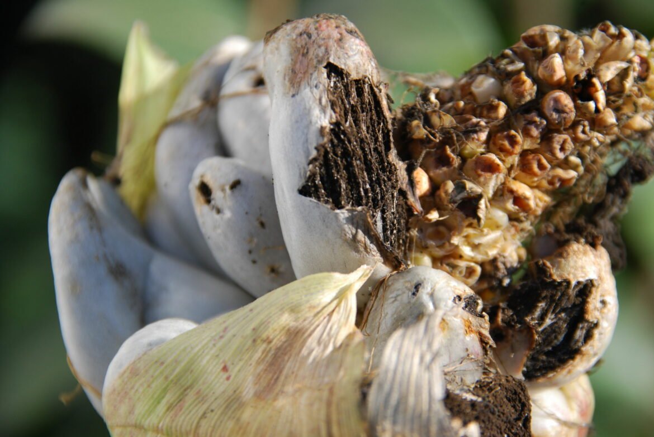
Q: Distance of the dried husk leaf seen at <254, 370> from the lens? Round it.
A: around 19 cm
